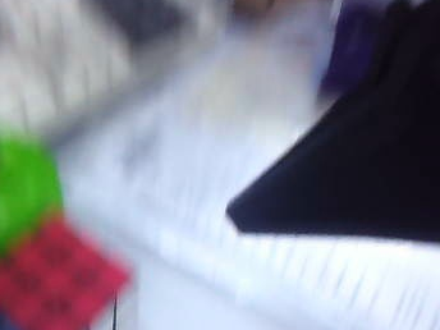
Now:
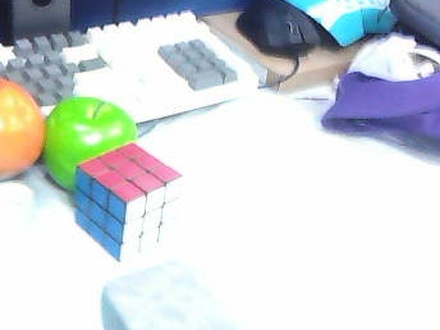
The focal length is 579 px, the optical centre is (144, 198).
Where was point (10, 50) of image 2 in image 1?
out of view
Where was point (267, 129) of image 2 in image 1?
[245, 101]
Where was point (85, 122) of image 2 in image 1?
out of view
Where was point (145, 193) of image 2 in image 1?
[83, 329]
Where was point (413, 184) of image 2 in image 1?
out of view
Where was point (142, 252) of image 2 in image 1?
out of view
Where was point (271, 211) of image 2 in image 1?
[266, 259]
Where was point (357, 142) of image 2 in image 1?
hidden
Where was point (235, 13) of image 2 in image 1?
out of view
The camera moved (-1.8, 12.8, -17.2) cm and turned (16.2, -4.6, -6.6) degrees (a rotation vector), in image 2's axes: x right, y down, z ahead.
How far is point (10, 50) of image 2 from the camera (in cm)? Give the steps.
Same point in image 1: out of view, so can't triangulate
Depth ≈ 58.0 cm
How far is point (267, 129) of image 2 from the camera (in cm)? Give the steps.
Same point in image 1: (245, 101)
Lens distortion: small
With the camera's turn undone = (245, 101) rotated by (-16.2, 4.6, 6.6) degrees = (295, 281)
Shift in y = 281 - 129 = 152 px
Pixels from centre = 281 - 198 = 83 px
Depth = (focal length * move down - pixels from centre * move ahead) / shift = (579 * 12.8 - 83 * (-17.2)) / 152 = (7411.2 - (-1427.6)) / 152 = 8838.8 / 152 = 58.1 cm
